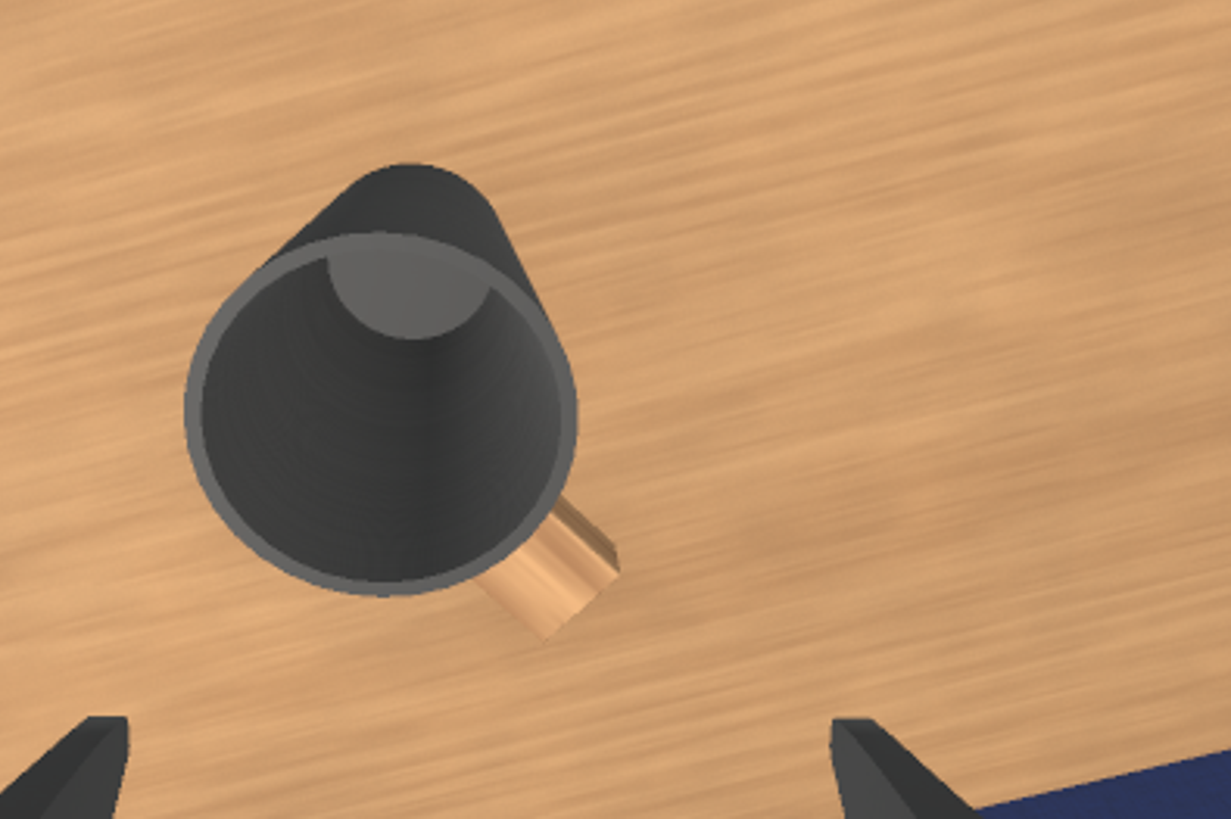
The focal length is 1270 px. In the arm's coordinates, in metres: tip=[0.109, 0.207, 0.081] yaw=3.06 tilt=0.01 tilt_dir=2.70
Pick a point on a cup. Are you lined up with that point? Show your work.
Cup: at (384, 393)
Spot straight below the gripper: (480, 298)
Gap right in the picture ≈ -0.022 m
Gap up in the picture ≈ -0.013 m
Picture right, in the arm's axes = (cos(yaw), sin(yaw)) = (cos(3.06), sin(3.06)) = (-0.997, 0.082)
Picture up, in the arm's axes = (-sin(yaw), cos(yaw)) = (-0.082, -0.997)
Move = gap right × picture right + gap up × picture up = -0.022 × (-0.997, 0.082) + (-0.013) × (-0.082, -0.997) = (0.023, 0.011) m
New position = tip + move = (0.109, 0.207) + (0.023, 0.011) = (0.132, 0.218) m
Distance to move = √(0.023² + 0.011²) = 0.025 m
Lined up (within 0.02 m)? 0.025 ≥ 0.02, so no
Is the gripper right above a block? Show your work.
Block: at (553, 571)
Spot straight below the gripper: (480, 298)
Gap right in the picture ≈ 0.020 m
Gap up in the picture ≈ -0.070 m
Picture right, in the arm's axes = (cos(yaw), sin(yaw)) = (cos(3.06), sin(3.06)) = (-0.997, 0.082)
Picture up, in the arm's axes = (-sin(yaw), cos(yaw)) = (-0.082, -0.997)
Move = gap right × picture right + gap up × picture up = 0.020 × (-0.997, 0.082) + (-0.070) × (-0.082, -0.997) = (-0.014, 0.071) m
New position = tip + move = (0.109, 0.207) + (-0.014, 0.071) = (0.095, 0.278) m
Distance to move = √((-0.014)² + 0.071²) = 0.072 m
Lined up (within 0.02 m)? 0.072 ≥ 0.02, so no
